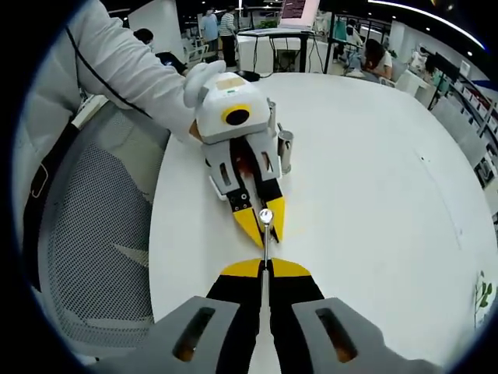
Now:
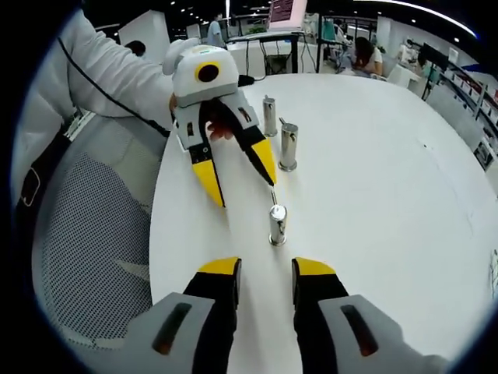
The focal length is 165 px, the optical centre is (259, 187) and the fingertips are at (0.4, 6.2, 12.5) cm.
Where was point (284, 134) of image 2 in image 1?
[280, 141]
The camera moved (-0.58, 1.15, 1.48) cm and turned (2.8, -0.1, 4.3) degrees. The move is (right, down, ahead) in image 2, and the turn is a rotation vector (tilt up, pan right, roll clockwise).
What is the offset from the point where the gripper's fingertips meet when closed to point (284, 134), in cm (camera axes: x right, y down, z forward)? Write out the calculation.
Same point in image 1: (280, 141)
Lens distortion: small
Without the rotation = (280, 141) rotated by (-2.8, 0.1, -4.3) degrees = (277, 148)
Shift in y = 148 − 134 = 14 px
Pixels from centre = 148 − 187 = -39 px
Depth = (focal length × move down − pixels from centre × move ahead) ÷ shift = (165 × 1.15 − (-39) × 1.48) ÷ 14 = (189.75 − (-57.72)) ÷ 14 = 247.47 ÷ 14 = 17.7 cm
Right of the camera ≈ 2.8 cm
Down from the camera ≈ -6.0 cm
From the fingertips = (right, down, depth) − fingertips = (2.8, -6.0, 17.7) − (0.4, 6.2, 12.5) = (2.4, -12.2, 5.2) cm
Between the fingers? no
